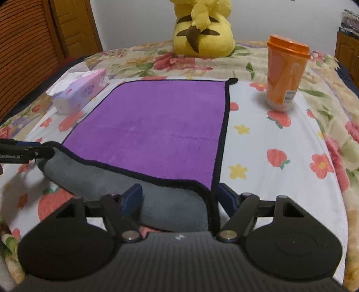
1. What distance separates the spot at (67, 185) from the camera?
18.5 cm
2. What distance separates the lidded orange cup at (285, 74) from the camera?
21.4 cm
3. What distance separates the spot at (255, 187) from the camera?
17.5 cm
